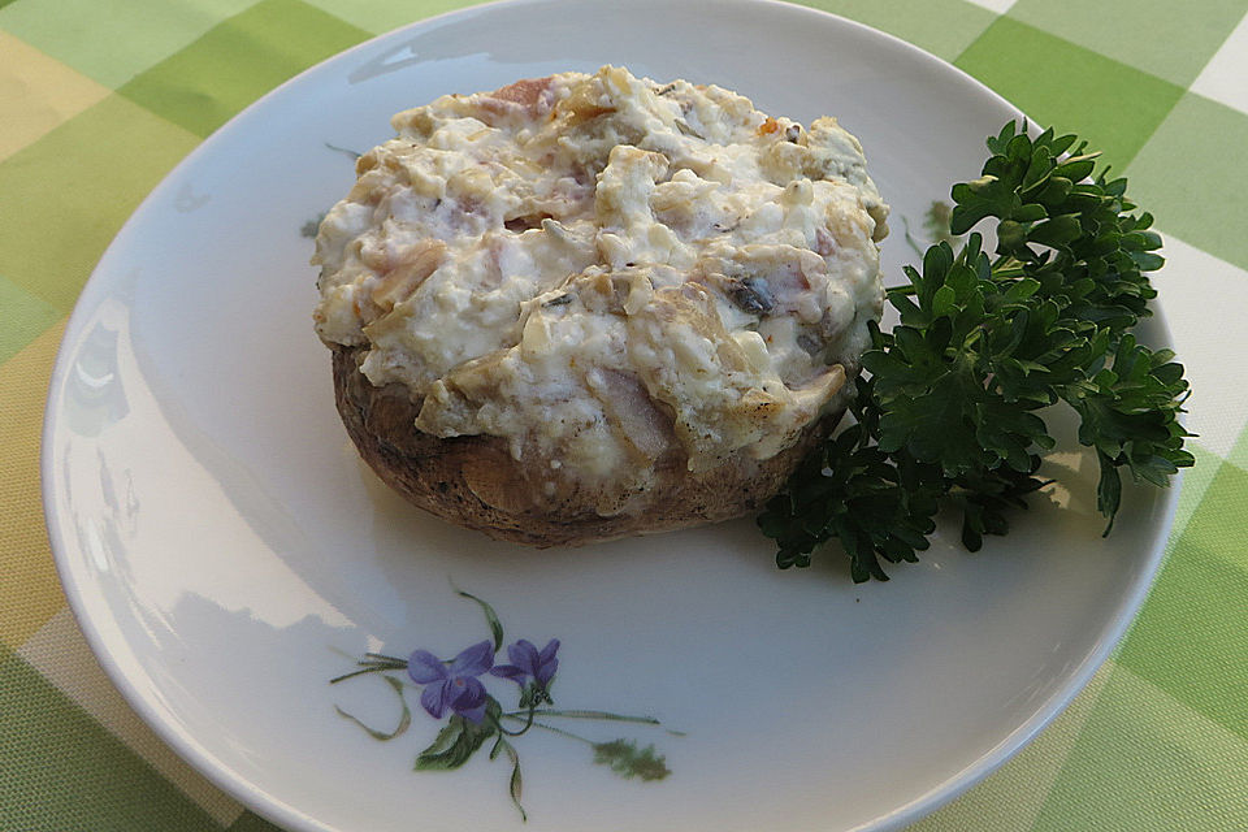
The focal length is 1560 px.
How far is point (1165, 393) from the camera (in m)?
0.235
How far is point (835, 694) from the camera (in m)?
0.242
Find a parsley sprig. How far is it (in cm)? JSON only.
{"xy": [997, 368], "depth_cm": 23.4}
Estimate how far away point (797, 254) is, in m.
0.244
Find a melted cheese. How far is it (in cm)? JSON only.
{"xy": [606, 273], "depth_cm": 23.8}
